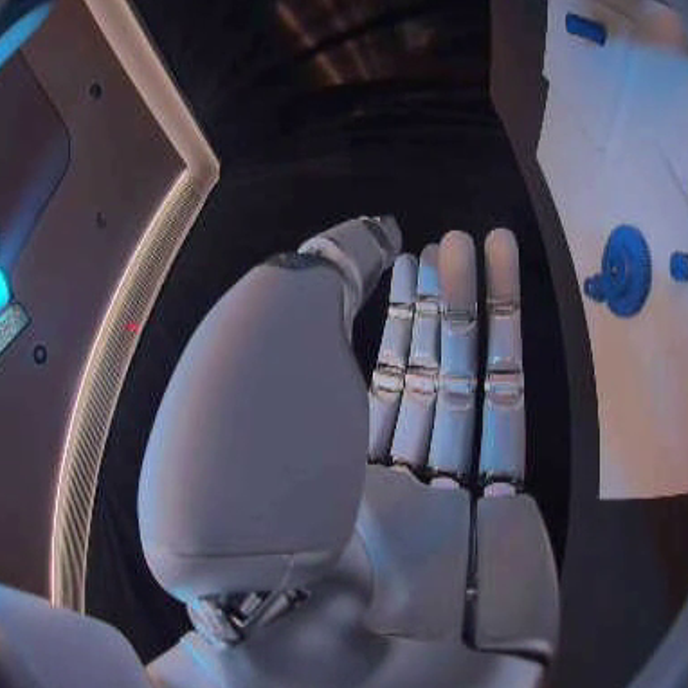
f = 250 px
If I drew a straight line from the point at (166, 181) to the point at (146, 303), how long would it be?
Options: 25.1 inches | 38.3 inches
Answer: 25.1 inches
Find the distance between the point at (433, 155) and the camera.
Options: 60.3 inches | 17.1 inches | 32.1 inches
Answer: 32.1 inches
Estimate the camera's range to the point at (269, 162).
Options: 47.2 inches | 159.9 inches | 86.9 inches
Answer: 47.2 inches
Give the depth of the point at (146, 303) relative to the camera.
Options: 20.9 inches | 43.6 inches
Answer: 43.6 inches
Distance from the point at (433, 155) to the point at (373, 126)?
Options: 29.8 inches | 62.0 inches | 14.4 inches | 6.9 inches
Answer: 14.4 inches
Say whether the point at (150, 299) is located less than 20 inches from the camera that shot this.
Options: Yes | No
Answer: No
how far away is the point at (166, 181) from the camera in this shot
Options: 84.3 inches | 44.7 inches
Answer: 44.7 inches
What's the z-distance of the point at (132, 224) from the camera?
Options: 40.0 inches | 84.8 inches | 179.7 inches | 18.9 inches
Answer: 40.0 inches
